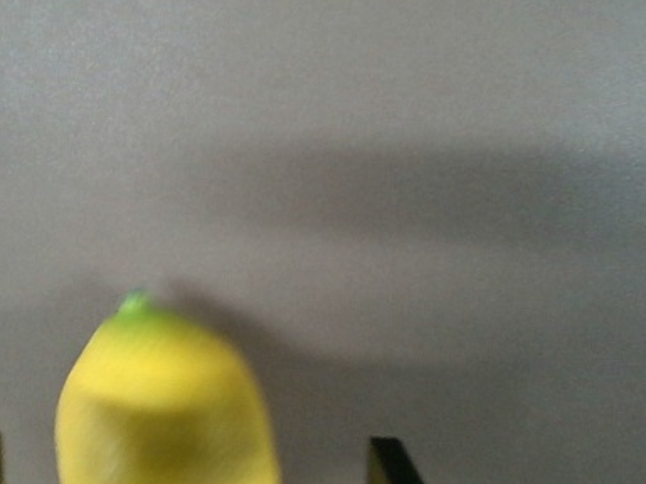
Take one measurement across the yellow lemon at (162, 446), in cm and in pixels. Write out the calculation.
Actual size ≈ 6.5 cm
Opposite edges: (57, 471), (270, 422)
Apparent size = √((270 − 57)² + (471 − 422)²) = 219 px
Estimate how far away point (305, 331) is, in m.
0.230
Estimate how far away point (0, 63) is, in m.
0.223
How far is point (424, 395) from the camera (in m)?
0.231
